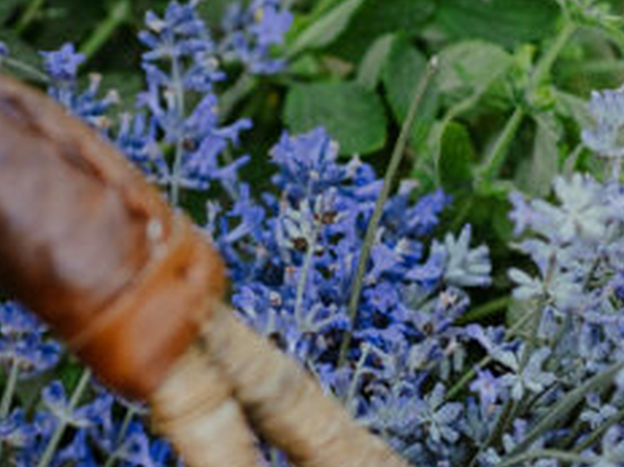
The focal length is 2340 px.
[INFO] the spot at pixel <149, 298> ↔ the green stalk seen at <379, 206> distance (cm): 12
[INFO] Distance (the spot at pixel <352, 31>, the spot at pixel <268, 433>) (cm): 26
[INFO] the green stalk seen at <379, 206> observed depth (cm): 71
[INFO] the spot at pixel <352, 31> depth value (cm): 85
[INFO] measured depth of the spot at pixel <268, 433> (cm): 64
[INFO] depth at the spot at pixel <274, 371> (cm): 63
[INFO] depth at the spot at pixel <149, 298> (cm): 61
